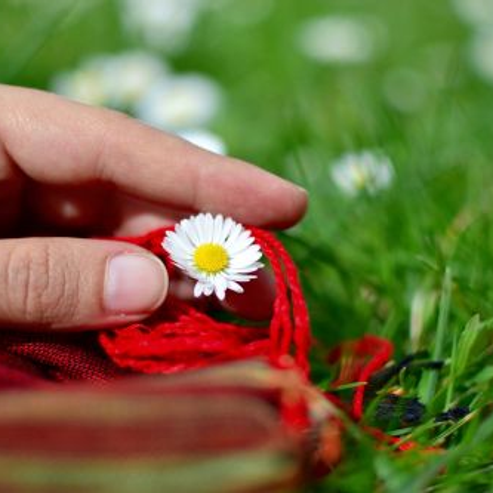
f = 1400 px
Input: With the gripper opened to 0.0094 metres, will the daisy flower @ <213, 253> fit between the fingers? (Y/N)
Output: N.
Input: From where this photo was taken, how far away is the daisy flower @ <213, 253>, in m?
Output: 0.313
